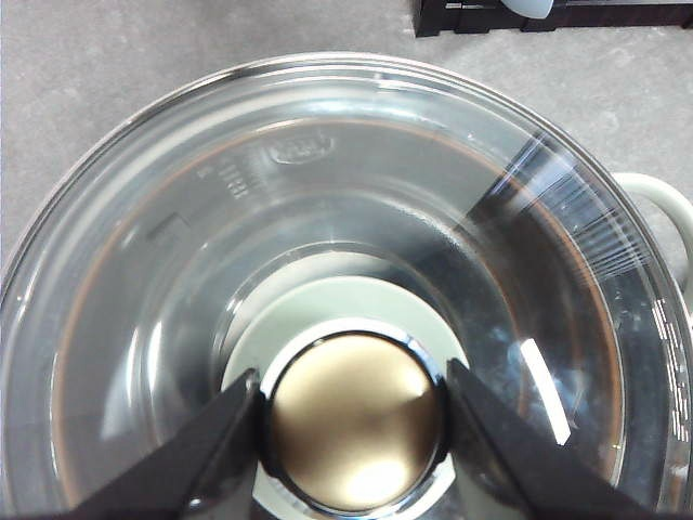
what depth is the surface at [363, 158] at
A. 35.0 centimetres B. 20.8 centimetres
B
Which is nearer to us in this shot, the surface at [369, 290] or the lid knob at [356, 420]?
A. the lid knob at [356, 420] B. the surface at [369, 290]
A
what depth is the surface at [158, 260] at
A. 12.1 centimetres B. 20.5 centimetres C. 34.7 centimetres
B
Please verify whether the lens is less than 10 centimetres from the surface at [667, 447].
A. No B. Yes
A
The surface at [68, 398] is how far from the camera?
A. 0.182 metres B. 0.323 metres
A
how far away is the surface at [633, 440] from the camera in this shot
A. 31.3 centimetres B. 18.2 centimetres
B
